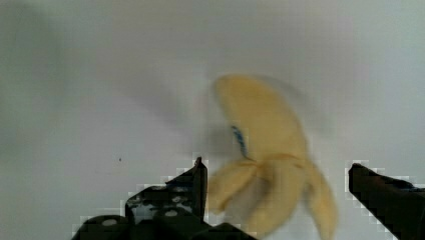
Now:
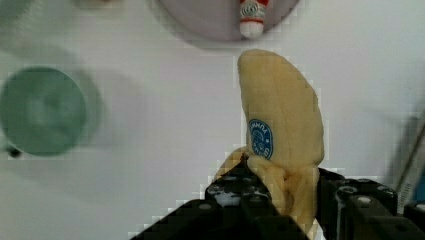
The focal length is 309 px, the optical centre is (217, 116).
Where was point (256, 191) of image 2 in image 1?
on the gripper
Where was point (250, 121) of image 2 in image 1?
moved
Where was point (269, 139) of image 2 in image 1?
moved
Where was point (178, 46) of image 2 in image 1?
out of view
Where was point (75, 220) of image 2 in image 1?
out of view
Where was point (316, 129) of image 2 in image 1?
moved
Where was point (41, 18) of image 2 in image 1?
out of view
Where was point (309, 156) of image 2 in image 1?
moved
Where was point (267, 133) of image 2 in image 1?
moved
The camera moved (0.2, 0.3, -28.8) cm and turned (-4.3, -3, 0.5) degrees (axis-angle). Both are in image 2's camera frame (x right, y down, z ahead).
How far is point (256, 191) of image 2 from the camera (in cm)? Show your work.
Same point in image 1: it moves with the camera, so can't triangulate
Depth by eye ≈ 12.2 cm
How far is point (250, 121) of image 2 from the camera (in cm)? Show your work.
Same point in image 1: it moved, so can't triangulate
Depth by eye ≈ 16.8 cm
